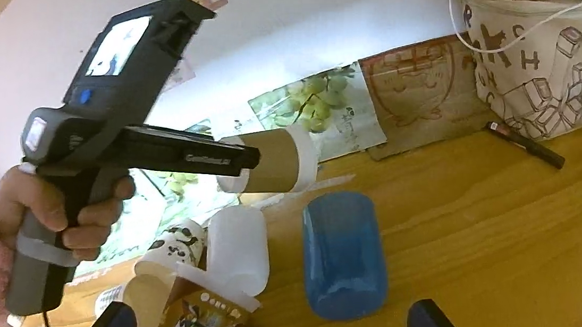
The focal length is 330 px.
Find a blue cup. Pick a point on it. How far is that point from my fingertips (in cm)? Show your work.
Where the fingertips would meet: pixel (276, 299), depth ≈ 12.9 cm
Blue cup: pixel (346, 280), depth ≈ 23.5 cm
Forward = object depth - fingertip depth = 23.5 - 12.9 = 10.6 cm
Right of the fingertips ≈ 5.3 cm
Down from the fingertips ≈ 1.6 cm
Total distance = √(forward² + right² + down²) = √(10.6² + 5.3² + 1.6²) = 12.0 cm
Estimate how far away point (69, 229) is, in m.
0.173
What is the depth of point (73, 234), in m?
0.173
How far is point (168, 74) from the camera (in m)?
0.166
